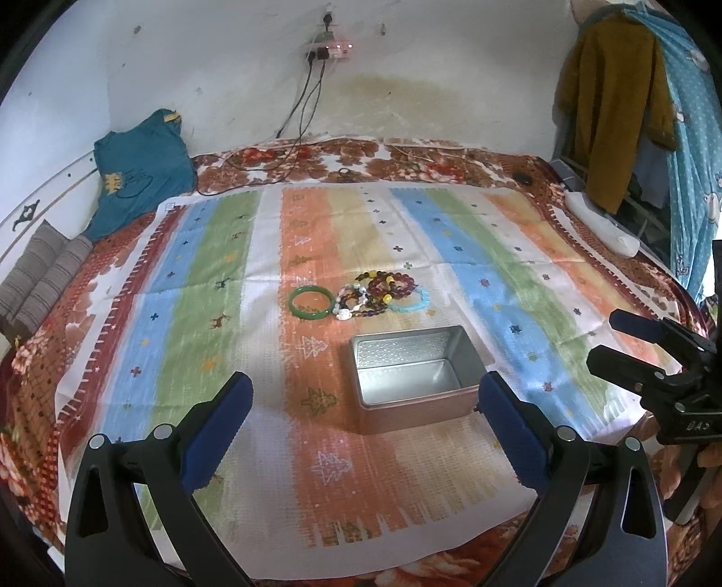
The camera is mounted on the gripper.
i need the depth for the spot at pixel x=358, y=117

93.0 cm

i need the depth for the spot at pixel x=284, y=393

30.7 cm

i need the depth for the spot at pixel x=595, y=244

72.1 cm

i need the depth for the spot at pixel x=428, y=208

71.9 cm

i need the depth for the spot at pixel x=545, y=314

44.8 cm

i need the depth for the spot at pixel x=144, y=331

34.3 cm

